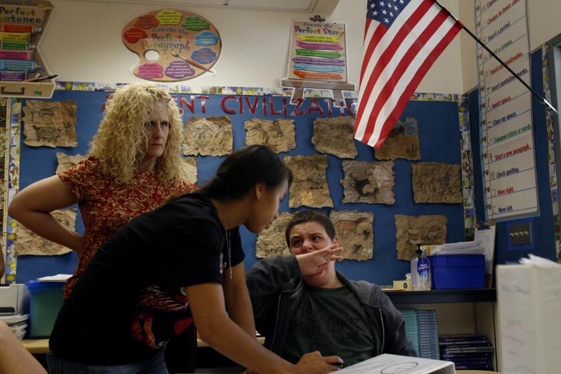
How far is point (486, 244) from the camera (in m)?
3.721
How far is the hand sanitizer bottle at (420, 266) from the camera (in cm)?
365.0
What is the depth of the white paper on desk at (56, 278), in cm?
318.2
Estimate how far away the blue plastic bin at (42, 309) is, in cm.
316.2
